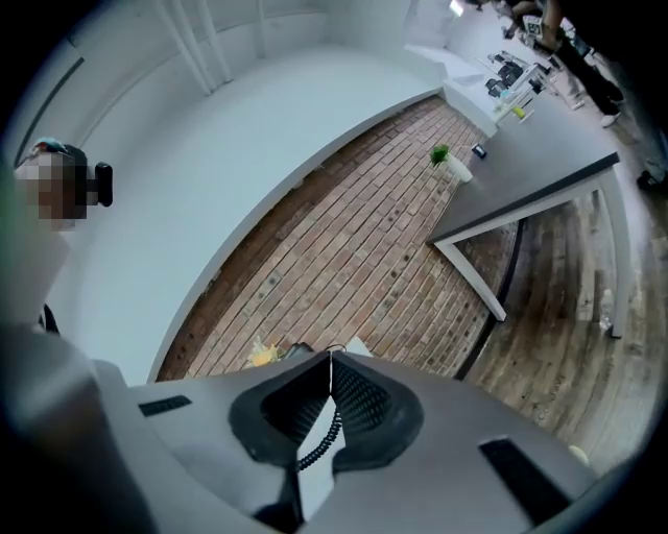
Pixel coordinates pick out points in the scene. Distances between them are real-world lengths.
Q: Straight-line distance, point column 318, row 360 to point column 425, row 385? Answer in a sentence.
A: The estimated distance from point column 425, row 385 to point column 318, row 360 is 62 millimetres.
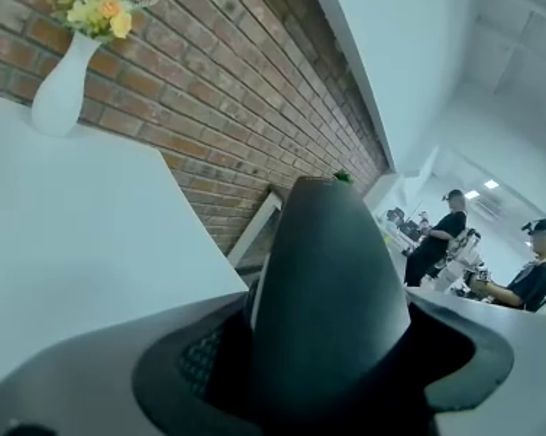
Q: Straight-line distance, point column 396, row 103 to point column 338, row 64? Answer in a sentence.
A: The estimated distance from point column 338, row 64 to point column 396, row 103 is 547 millimetres.
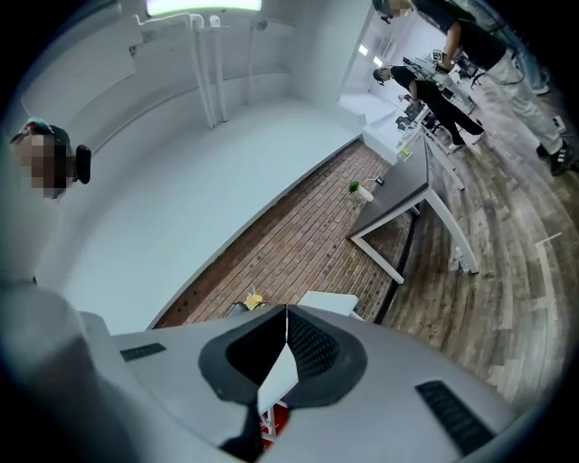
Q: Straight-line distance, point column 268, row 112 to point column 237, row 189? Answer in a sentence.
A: The estimated distance from point column 237, row 189 to point column 268, row 112 is 1444 millimetres.
